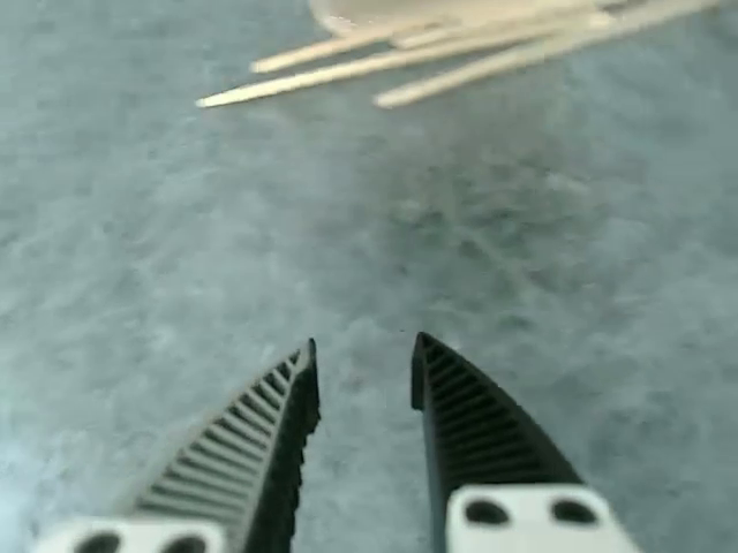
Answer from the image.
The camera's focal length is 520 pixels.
Q: How distant is the spot at (x=660, y=180) from the spot at (x=133, y=452) (meters)?
A: approximately 0.245 meters
Q: How distant is the spot at (x=170, y=516) from the spot at (x=471, y=343) (meters)?
A: approximately 0.152 meters
Q: How distant is the spot at (x=682, y=52) from the spot at (x=321, y=466) (meters)?
A: approximately 0.221 meters
Q: Which is the more faraway one, the spot at (x=471, y=343) or the spot at (x=170, y=516)?
A: the spot at (x=471, y=343)
Q: please estimate depth for the spot at (x=133, y=452)
Give it in meters.
A: approximately 0.225 meters
Q: What's the depth of the spot at (x=682, y=52) in this frame (meters)?
A: approximately 0.206 meters
Q: Is the spot at (x=321, y=466) at less than 0.1 meters from the camera? Return a boolean.
A: false
Q: Estimate the camera's range to the spot at (x=660, y=180). Give it in meters.
A: approximately 0.205 meters
